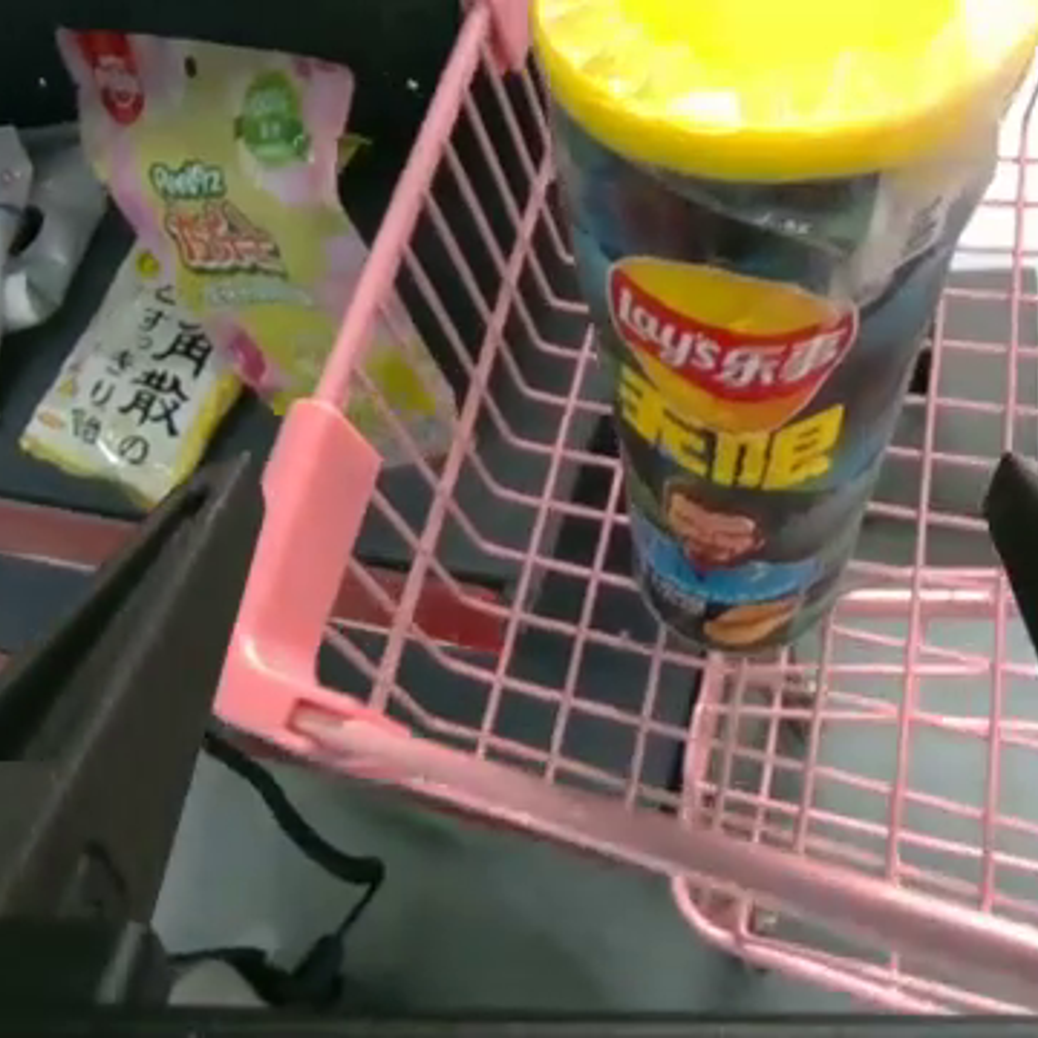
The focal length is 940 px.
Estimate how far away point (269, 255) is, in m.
0.384
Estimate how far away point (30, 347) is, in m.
0.614
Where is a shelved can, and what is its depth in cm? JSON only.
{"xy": [777, 128], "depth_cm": 10.9}
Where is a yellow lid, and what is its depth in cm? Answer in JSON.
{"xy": [728, 87], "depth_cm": 11.2}
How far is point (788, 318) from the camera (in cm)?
14.0
